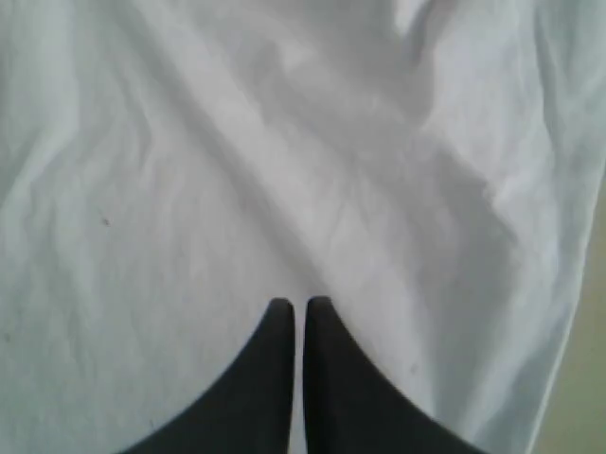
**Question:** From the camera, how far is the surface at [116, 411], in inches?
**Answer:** About 11.0 in.

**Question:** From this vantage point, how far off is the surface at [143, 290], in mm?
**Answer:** About 272 mm.

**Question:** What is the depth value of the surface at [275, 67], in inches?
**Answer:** About 10.0 in.

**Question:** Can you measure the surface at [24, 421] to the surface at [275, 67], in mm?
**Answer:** About 271 mm.

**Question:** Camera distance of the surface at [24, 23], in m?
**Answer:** About 0.302 m.

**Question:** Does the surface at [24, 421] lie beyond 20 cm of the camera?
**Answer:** Yes.

